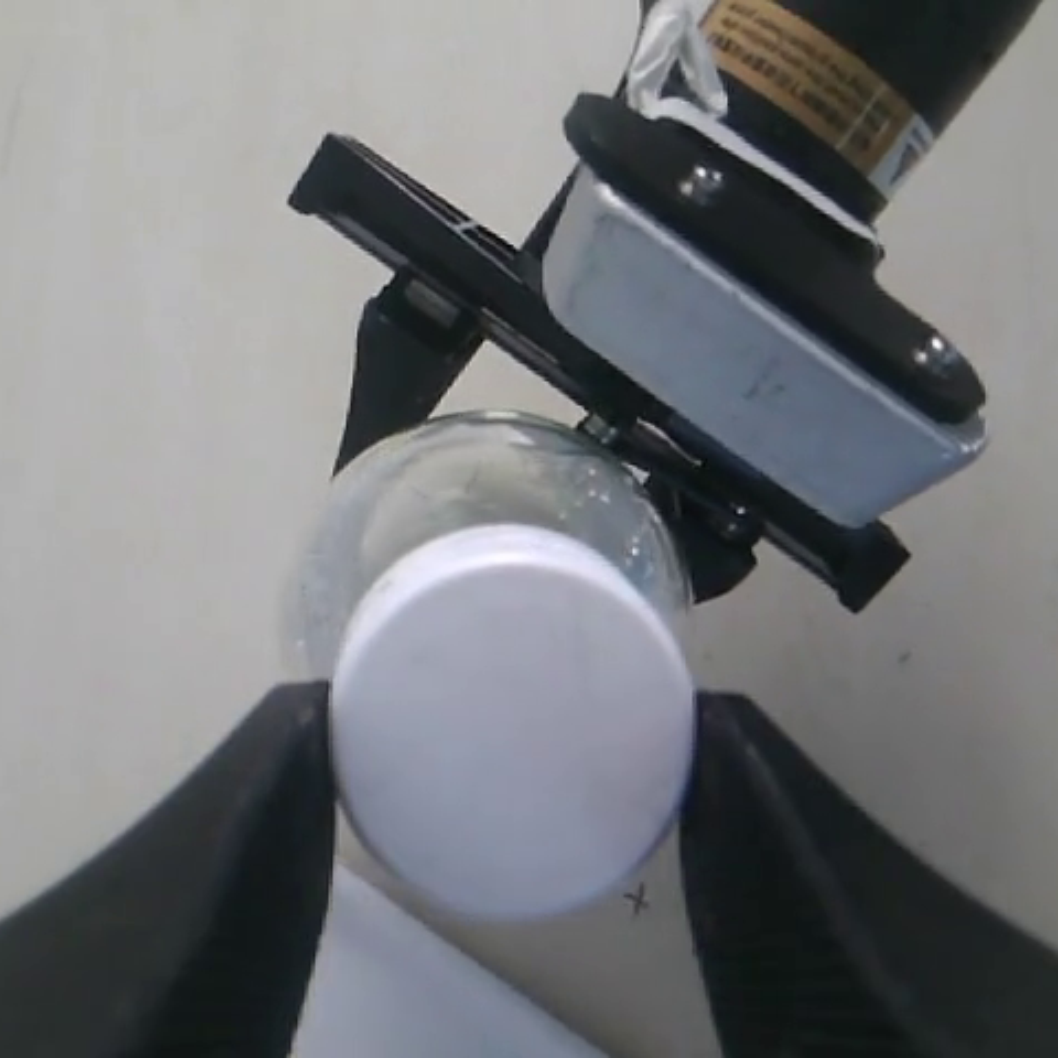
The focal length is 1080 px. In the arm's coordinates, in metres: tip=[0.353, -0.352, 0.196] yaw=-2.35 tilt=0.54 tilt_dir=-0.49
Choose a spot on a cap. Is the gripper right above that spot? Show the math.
Cap: pixel (514, 724)
Spot straight below the gripper: (633, 690)
Offset right in the picture ≈ 0.001 m
Offset up in the picture ≈ 0.005 m (as if seen from straight overhead; perspective puts the point's pixel below the landing spot)
Picture right, in the arm's axes = (cos(yaw), sin(yaw)) = (cos(-2.35), sin(-2.35)) = (-0.703, -0.711)
Picture up, in the arm's axes = (-sin(yaw), cos(yaw)) = (0.711, -0.703)
Move = offset right × picture right + offset up × picture up = 0.001 × (-0.703, -0.711) + 0.005 × (0.711, -0.703) = (0.003, -0.004) m
New position = tip + move = (0.353, -0.352) + (0.003, -0.004) = (0.356, -0.356) m
Length of the move = √(0.003² + (-0.004)²) = 0.005 m
Lined up (within 0.02 m)? 0.005 < 0.02, so yes
